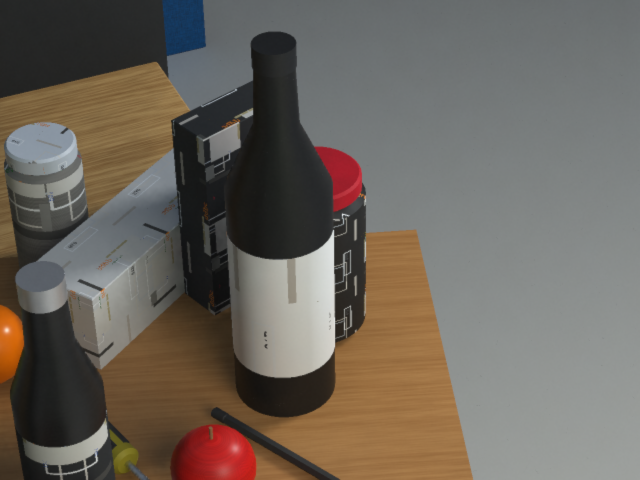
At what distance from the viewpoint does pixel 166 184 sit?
1384 mm

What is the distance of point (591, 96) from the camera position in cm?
306.7

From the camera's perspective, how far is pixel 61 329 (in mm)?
1049

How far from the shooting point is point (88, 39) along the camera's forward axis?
5.329 feet

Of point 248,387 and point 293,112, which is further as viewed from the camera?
point 248,387

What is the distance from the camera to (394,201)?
111.16 inches

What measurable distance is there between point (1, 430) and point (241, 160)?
0.286 m

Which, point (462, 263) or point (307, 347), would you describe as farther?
point (462, 263)

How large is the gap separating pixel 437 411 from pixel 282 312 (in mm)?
153

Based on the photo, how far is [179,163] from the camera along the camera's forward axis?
1.299 m

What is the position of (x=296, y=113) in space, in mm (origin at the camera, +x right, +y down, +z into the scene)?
(-16, -85, 1140)

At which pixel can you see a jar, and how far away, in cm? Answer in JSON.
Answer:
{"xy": [43, 187], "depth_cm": 132.3}

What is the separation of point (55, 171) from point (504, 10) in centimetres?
210.7

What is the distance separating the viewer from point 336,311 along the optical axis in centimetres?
130.6

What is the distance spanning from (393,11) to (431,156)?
49.6 cm

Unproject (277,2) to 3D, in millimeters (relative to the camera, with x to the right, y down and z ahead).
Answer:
(-84, -467, 3349)

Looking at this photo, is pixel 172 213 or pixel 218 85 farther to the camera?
pixel 218 85

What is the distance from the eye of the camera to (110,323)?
1.302m
